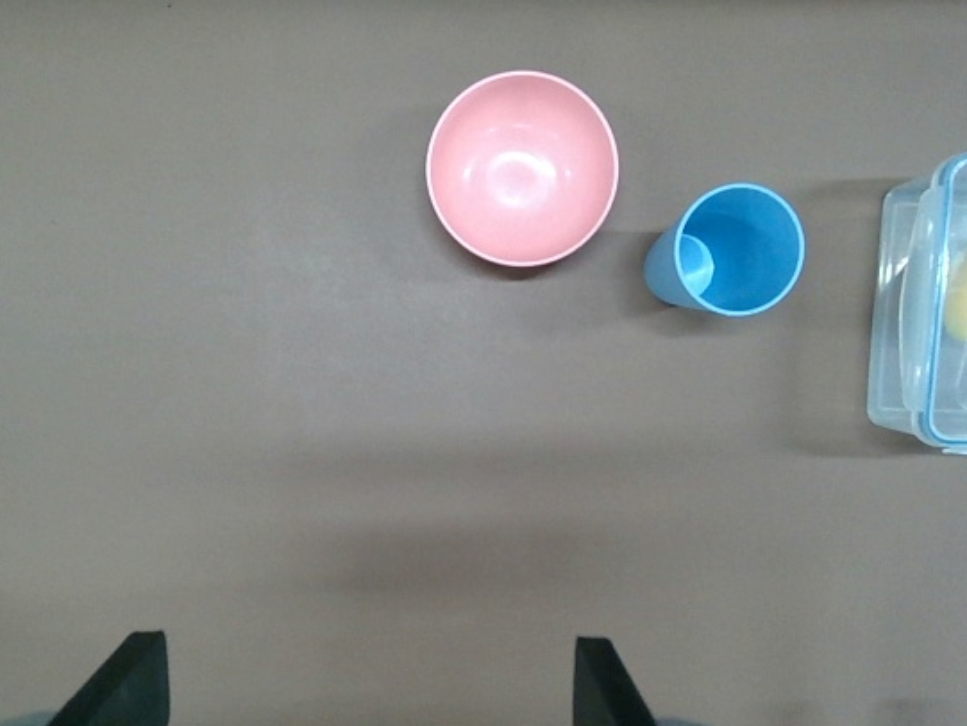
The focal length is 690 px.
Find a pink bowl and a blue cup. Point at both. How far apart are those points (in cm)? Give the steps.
Pink bowl: at (522, 147), depth ≈ 52.0 cm
Blue cup: at (730, 258), depth ≈ 51.4 cm
Difference in the image plane ≈ 17.6 cm
Depth difference = 52.0 - 51.4 = 0.6 cm
Distance = sqrt(difference in the image plane^2 + depth difference^2) = sqrt(17.6^2 + 0.6^2) = 17.6 cm
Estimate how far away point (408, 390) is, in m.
0.55
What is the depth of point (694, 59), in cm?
53.2
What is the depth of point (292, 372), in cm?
54.8
